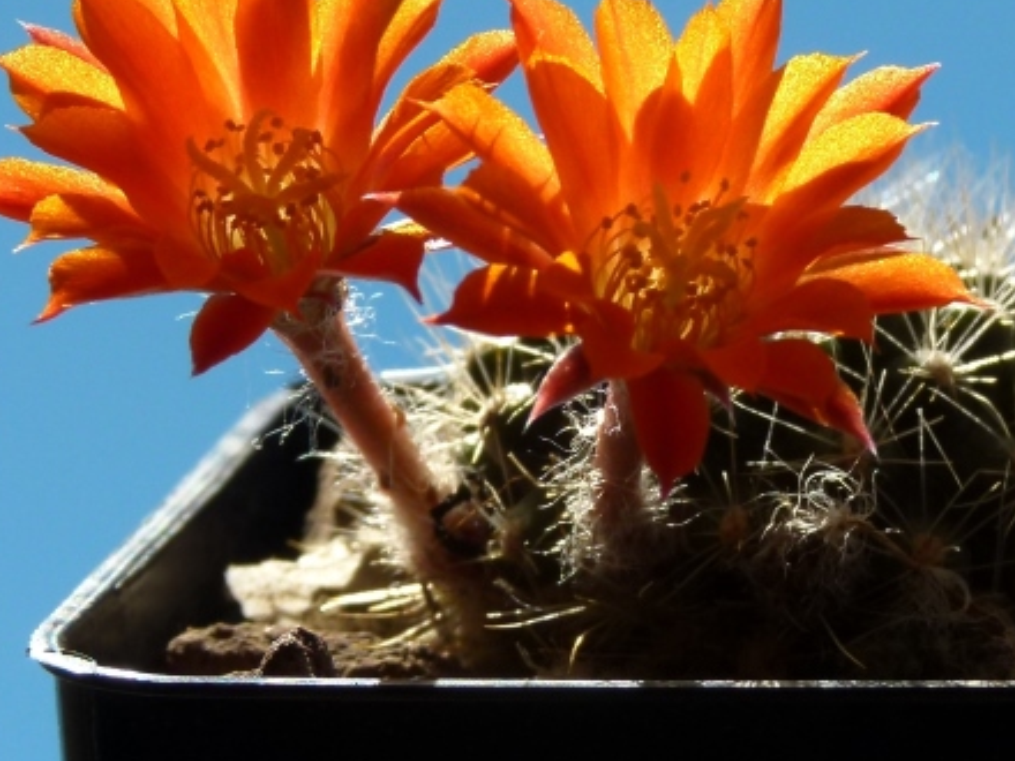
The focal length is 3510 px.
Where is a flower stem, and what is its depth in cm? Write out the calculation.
Position in the image: (393, 464)
Opposite edges: (305, 298), (476, 649)
Size in the image = √((476 − 305)² + (649 − 298)²) = 390 px
Actual size ≈ 2.3 cm
Distance from the camera = focal length × actual size / size in the image = 3510 × 2.3 / 390 = 20.7 cm
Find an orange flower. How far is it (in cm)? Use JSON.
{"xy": [229, 118], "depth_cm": 19.2}
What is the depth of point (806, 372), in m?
0.184
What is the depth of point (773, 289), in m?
0.186
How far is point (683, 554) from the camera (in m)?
0.202
